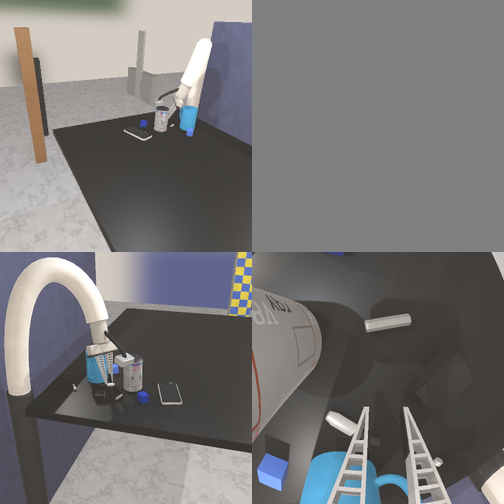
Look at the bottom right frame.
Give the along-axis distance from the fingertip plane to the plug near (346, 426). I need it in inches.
Approx. 0.4 inches.
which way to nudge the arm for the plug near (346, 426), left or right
Left.
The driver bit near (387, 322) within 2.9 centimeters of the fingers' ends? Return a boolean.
False
